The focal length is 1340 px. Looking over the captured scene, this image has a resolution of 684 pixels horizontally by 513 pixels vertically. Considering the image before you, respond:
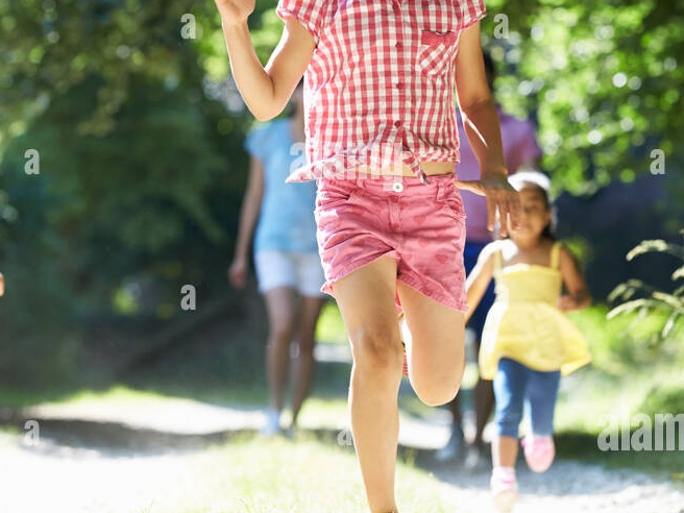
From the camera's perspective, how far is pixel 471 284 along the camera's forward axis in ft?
18.7

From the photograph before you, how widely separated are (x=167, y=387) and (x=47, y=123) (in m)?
4.40

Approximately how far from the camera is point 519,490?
23.0 feet

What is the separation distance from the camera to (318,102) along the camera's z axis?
3.97 m

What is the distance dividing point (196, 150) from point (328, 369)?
4.33 m

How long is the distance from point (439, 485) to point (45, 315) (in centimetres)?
913

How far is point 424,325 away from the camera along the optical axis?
394 cm

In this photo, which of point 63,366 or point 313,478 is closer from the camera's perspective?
point 313,478

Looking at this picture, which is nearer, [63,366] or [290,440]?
[290,440]

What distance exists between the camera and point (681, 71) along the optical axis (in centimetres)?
1197

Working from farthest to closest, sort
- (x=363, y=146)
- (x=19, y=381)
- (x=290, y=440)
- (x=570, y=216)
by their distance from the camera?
(x=570, y=216), (x=19, y=381), (x=290, y=440), (x=363, y=146)

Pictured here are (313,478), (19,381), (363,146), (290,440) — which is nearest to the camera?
(363,146)

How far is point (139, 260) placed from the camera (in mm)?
22557

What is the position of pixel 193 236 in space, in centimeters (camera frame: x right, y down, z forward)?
(-250, -34, 2254)

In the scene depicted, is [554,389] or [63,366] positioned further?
[63,366]

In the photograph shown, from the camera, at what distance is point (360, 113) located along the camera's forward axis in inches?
152

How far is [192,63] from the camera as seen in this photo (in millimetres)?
17291

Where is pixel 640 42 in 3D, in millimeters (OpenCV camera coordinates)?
(2866, -2055, 12757)

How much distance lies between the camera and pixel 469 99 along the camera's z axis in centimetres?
422

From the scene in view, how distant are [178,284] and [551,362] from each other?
59.2 feet

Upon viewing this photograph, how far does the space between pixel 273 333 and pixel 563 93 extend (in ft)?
25.5

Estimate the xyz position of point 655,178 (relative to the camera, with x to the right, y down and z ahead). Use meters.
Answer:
(6.11, -1.52, 26.04)

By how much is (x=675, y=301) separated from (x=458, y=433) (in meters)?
2.70
